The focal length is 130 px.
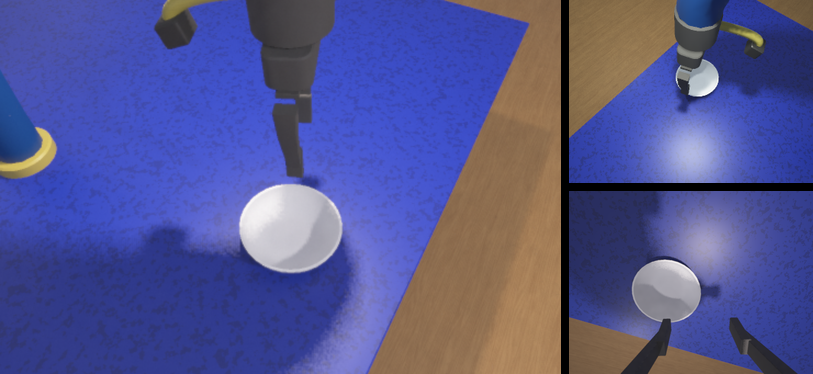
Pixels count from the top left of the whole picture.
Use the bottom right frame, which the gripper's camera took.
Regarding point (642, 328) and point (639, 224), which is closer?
point (639, 224)

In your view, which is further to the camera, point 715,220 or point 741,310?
point 741,310

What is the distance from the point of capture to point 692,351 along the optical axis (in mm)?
338

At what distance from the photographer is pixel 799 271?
26.8 cm

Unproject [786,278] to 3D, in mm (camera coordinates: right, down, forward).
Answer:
(200, -8, 273)

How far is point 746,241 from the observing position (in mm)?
246

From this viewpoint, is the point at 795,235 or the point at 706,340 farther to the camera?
the point at 706,340

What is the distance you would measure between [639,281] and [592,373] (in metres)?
1.71

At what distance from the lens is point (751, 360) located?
352 millimetres

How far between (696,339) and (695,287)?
5.89 inches

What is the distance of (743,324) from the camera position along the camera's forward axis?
12.26 inches

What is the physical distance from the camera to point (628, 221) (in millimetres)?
231

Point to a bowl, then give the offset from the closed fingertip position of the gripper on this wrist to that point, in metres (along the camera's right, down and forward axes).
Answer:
[666, 291], offset (-0.063, -0.034, 0.110)

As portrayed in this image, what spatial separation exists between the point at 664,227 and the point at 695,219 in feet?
0.19

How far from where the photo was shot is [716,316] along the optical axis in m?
0.30

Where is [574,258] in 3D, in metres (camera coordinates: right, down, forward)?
(-0.225, -0.045, 0.252)

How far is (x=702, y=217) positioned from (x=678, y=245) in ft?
0.21

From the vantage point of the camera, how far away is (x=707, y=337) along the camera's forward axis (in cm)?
32.3
